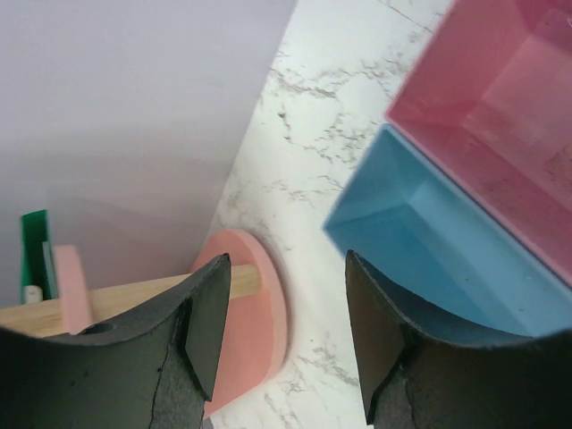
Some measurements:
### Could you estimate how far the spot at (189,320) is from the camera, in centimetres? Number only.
8.8

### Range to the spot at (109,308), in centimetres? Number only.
26.2

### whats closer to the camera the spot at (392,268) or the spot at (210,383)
spot at (210,383)

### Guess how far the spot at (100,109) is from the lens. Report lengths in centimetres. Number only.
31.1

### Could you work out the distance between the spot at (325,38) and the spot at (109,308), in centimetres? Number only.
27.8

